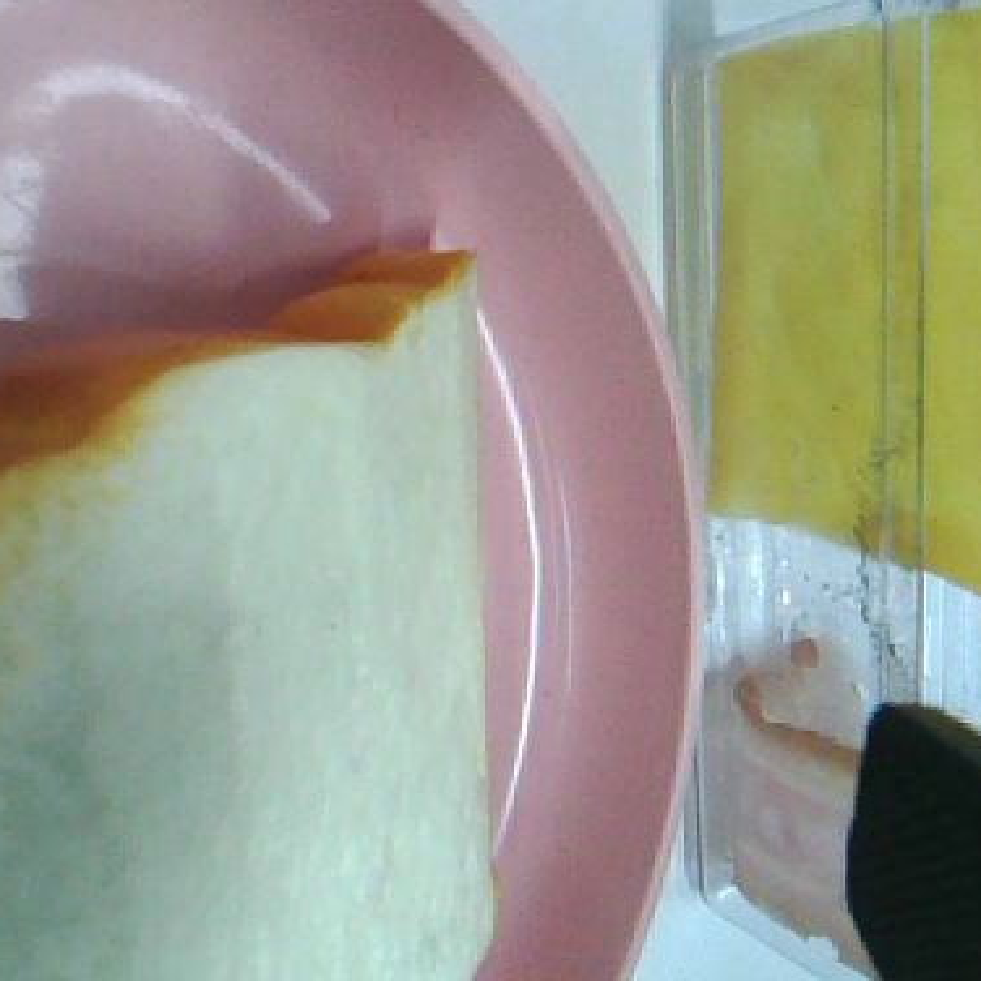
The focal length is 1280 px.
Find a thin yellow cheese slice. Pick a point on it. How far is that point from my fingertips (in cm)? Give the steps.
Where the fingertips would meet: pixel (346, 802), depth ≈ 12.1 cm
Thin yellow cheese slice: pixel (877, 384), depth ≈ 20.9 cm
Ahead = object depth - fingertip depth = 20.9 - 12.1 = 8.8 cm
Right of the fingertips ≈ 8.6 cm
Down from the fingertips ≈ -4.5 cm
Distance = sqrt(ahead^2 + right^2 + down^2) = sqrt(8.8^2 + 8.6^2 + (-4.5)^2) = 13.1 cm
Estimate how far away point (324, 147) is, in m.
0.174
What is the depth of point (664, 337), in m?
0.192
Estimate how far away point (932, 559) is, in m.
0.207
